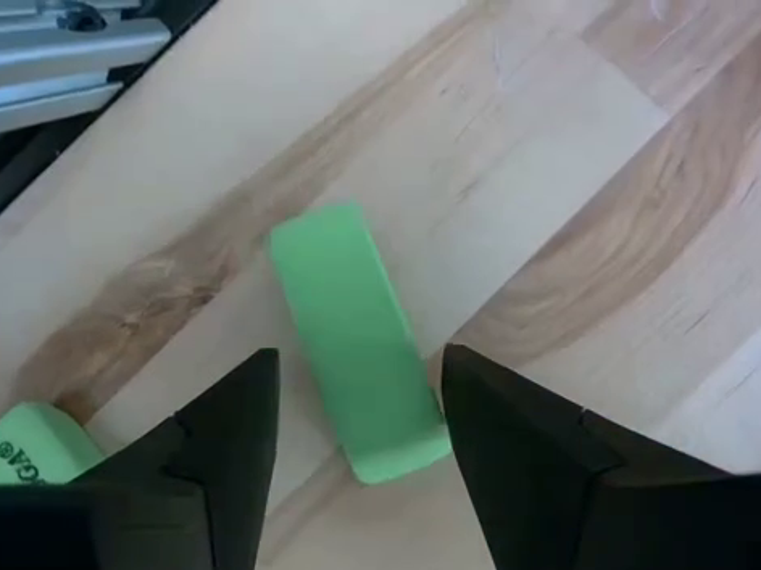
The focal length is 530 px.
### the bright green block how wide
2.0cm

### What distance is the bright green block from the camera at?
10.0cm

### how long is the thing, the bright green block
5.4cm

